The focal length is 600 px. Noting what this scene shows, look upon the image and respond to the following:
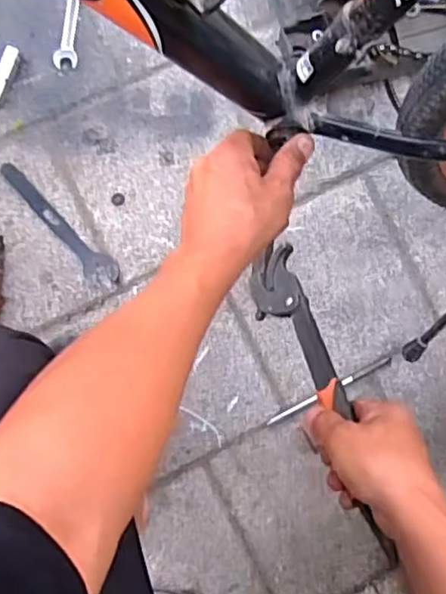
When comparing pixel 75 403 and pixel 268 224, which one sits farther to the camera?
pixel 268 224

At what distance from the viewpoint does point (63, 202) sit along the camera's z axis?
2.672 feet

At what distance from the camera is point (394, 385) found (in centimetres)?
83.0

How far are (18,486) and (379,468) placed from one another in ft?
0.879

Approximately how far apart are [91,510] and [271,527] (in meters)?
0.561

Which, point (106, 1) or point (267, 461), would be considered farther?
point (267, 461)

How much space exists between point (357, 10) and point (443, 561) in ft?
1.249

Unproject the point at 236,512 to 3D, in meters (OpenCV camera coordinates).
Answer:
(0.019, 0.285, 0.813)

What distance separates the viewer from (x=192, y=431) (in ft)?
2.684

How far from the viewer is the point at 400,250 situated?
836 mm

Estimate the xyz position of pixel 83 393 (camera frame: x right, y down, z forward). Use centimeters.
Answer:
(-7.3, 5.1, 32.8)

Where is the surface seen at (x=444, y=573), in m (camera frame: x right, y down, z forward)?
(0.149, 0.185, 0.405)

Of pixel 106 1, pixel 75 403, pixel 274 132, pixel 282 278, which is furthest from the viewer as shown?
pixel 282 278

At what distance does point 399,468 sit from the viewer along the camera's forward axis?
450 mm

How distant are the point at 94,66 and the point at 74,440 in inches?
25.37

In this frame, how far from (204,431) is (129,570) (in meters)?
0.376

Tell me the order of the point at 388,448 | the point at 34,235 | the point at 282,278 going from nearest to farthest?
the point at 388,448 → the point at 282,278 → the point at 34,235

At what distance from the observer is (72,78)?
0.817m

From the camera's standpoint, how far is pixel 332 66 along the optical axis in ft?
1.505

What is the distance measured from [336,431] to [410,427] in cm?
6.2

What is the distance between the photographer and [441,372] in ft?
2.734

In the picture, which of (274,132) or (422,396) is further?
(422,396)

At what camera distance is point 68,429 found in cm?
31.5
